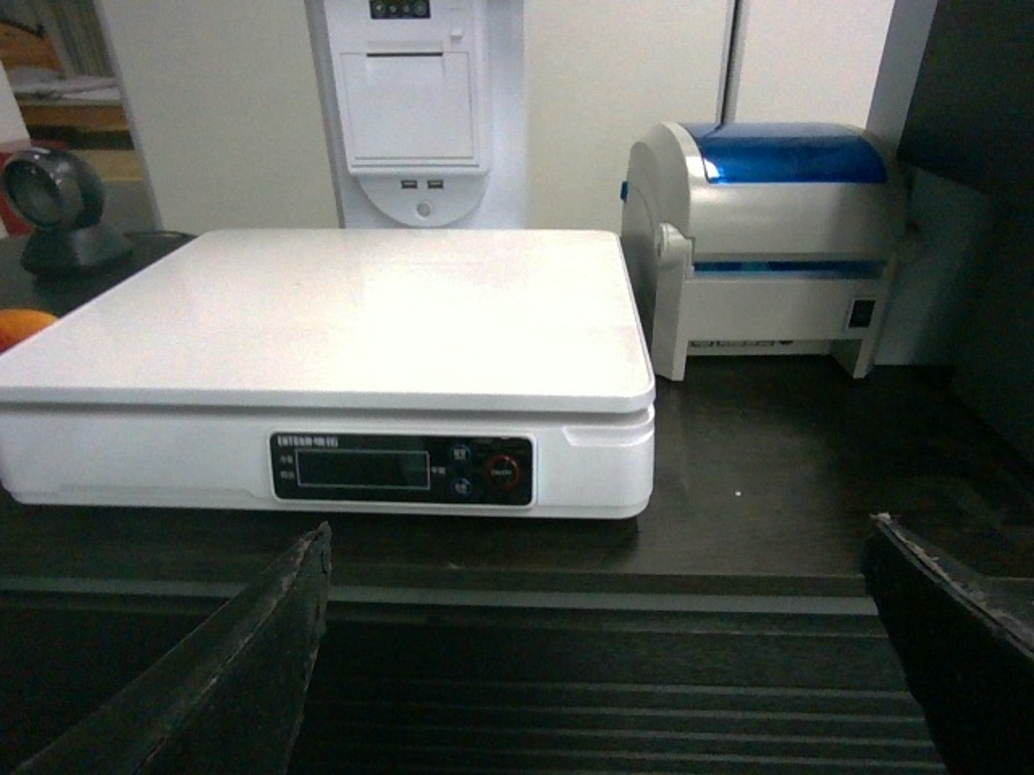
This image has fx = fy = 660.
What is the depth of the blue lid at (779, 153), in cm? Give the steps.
True span ≈ 12.1 cm
Opposite edges: (701, 153), (876, 153)
Apparent span = 876 - 701 = 175 px
Distance = focal length · true span / apparent span = 660 · 12.1 / 175 = 45.6 cm
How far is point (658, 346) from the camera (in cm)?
49.9
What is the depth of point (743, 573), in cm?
33.4
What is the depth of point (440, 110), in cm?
54.6
